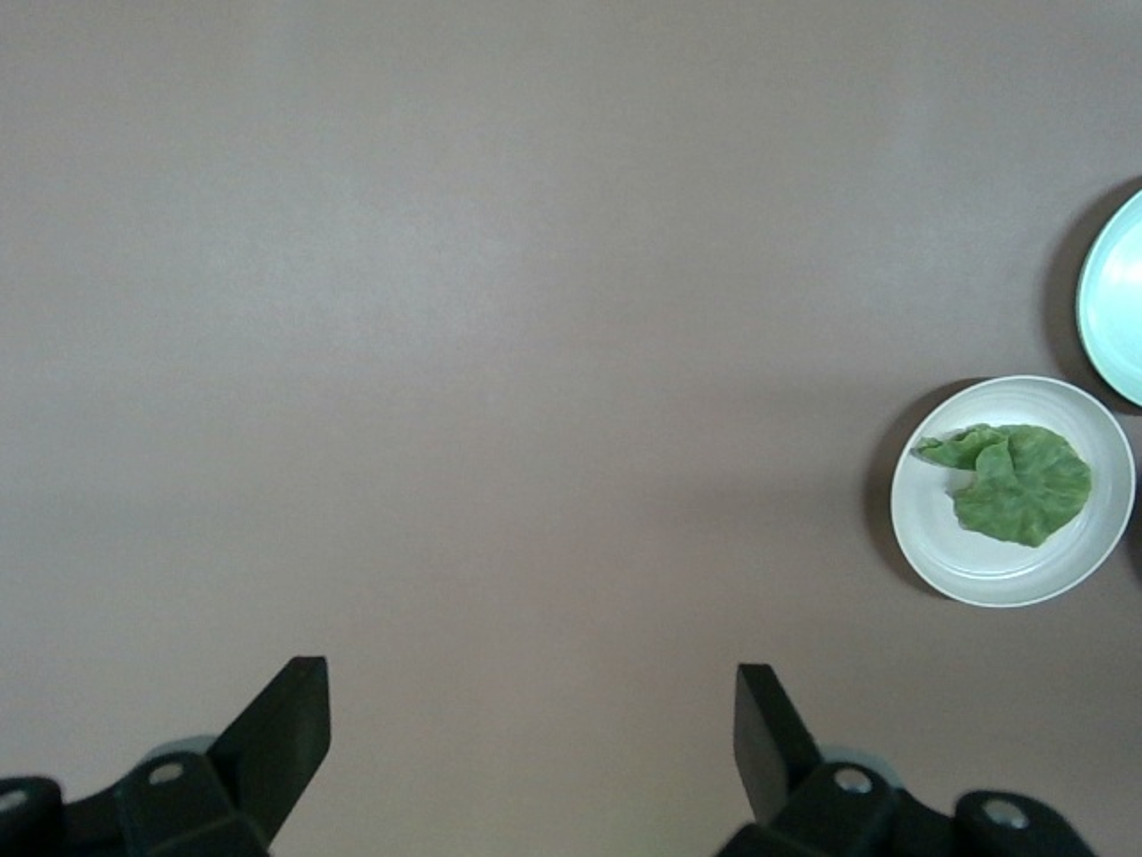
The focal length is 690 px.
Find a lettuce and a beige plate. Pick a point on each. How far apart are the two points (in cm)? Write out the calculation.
Lettuce: pixel (1014, 481), depth ≈ 57.5 cm
Beige plate: pixel (1069, 557), depth ≈ 58.6 cm
Difference across the image ≈ 8.6 cm
Depth difference = 58.6 - 57.5 = 1.1 cm
Total distance = sqrt(difference across the image^2 + depth difference^2) = sqrt(8.6^2 + 1.1^2) = 8.7 cm
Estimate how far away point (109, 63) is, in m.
0.567
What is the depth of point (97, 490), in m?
0.626
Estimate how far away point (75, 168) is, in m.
0.581
